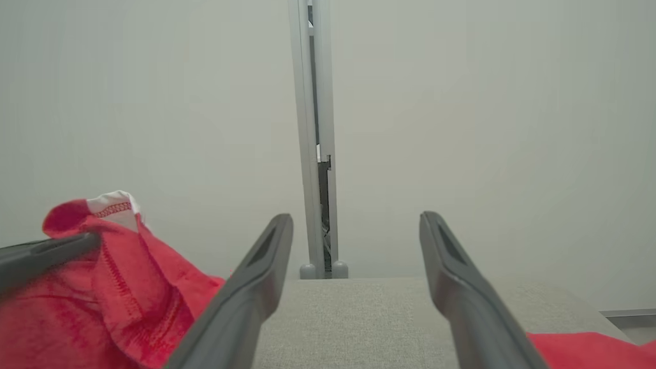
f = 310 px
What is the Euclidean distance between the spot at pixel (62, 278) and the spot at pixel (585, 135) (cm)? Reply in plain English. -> The estimated distance from the spot at pixel (585, 135) to the spot at pixel (62, 278) is 82.7 cm.
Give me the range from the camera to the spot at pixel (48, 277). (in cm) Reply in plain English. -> In camera coordinates, the spot at pixel (48, 277) has a depth of 17.1 cm.
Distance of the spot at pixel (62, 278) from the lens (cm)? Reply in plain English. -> Looking through the camera, the spot at pixel (62, 278) is about 17.5 cm away.
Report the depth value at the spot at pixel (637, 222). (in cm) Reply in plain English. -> The camera is separated from the spot at pixel (637, 222) by 64.8 cm.
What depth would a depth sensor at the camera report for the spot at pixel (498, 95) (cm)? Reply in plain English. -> Measured from the camera, the spot at pixel (498, 95) is 61.7 cm away.
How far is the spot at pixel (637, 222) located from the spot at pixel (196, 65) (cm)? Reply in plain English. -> Straight-line distance, the spot at pixel (637, 222) to the spot at pixel (196, 65): 101.6 cm.
